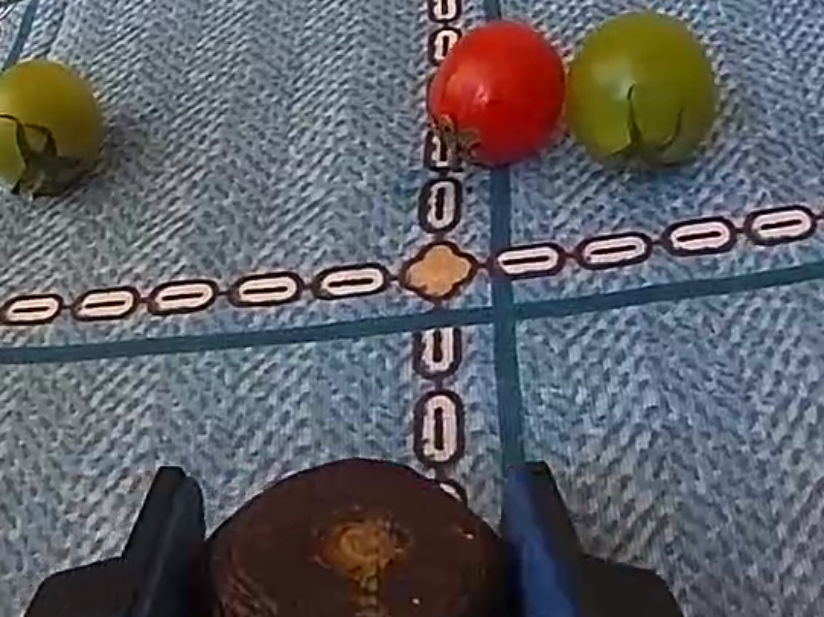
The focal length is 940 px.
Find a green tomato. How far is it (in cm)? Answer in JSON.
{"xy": [635, 87], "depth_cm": 15.6}
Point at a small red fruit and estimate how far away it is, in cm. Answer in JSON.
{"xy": [500, 81], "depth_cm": 16.8}
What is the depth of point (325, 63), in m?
0.21
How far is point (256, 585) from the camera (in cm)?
10.1
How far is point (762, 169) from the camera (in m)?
0.16
